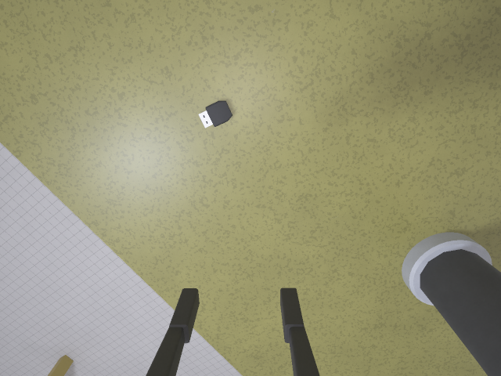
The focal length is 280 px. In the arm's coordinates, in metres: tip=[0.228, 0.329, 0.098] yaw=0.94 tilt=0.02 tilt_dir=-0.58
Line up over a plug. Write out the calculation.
Plug: pixel (216, 113)
Spot straight below the gripper: (248, 166)
Error right in the picture ≈ -0.029 m
Error up in the picture ≈ 0.055 m
Picture right, in the arm's axes = (cos(yaw), sin(yaw)) = (cos(0.94), sin(0.94)) = (0.590, 0.808)
Picture up, in the arm's axes = (-sin(yaw), cos(yaw)) = (-0.808, 0.590)
Move = error right · picture right + error up · picture up = -0.029 · (0.590, 0.808) + 0.055 · (-0.808, 0.590) = (-0.062, 0.009) m
New position = tip + move = (0.228, 0.329) + (-0.062, 0.009) = (0.166, 0.338) m
Length of the move = √((-0.062)² + 0.009²) = 0.063 m
Lined up already (within 0.02 m)? 0.063 ≥ 0.02, so no
